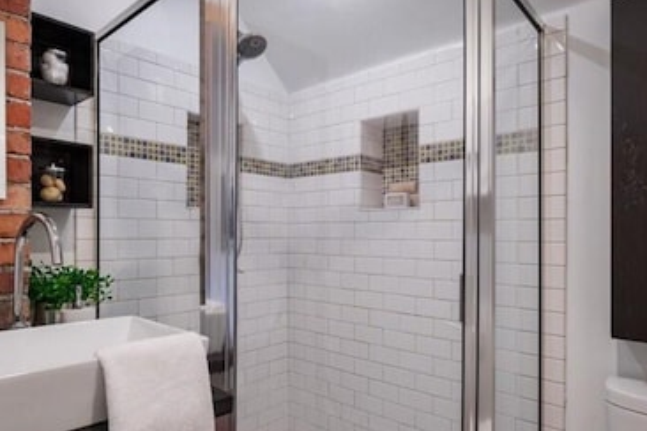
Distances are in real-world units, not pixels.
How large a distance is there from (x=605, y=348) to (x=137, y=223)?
1781 mm

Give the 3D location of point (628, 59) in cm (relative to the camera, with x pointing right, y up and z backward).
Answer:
(102, 51, -168)

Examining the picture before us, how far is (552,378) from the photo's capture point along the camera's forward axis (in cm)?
183

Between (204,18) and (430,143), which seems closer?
(204,18)

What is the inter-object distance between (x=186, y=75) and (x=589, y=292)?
5.35 feet

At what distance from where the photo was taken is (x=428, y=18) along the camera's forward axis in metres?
1.66

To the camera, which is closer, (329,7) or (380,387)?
(329,7)

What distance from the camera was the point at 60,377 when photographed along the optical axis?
0.88m

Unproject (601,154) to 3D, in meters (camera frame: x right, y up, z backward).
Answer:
(1.01, 0.21, -1.78)

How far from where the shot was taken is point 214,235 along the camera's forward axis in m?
1.32

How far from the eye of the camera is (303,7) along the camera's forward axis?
161 cm

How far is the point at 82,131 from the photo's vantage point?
1754mm

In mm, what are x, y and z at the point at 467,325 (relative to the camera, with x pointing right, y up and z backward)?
(444, -351, -1440)

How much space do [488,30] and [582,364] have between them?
1256 millimetres

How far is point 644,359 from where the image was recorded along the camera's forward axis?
1.66m

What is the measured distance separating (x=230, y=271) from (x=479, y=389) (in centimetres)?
84

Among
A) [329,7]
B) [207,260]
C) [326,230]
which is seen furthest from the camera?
[326,230]

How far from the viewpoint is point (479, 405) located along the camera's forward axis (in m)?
1.40

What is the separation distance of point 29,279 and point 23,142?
1.40 feet

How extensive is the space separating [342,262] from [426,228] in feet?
1.27

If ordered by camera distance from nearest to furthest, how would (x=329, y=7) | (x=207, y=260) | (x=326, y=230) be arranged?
(x=207, y=260), (x=329, y=7), (x=326, y=230)

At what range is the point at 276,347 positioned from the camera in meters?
1.78

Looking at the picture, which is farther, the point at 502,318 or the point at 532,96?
the point at 532,96
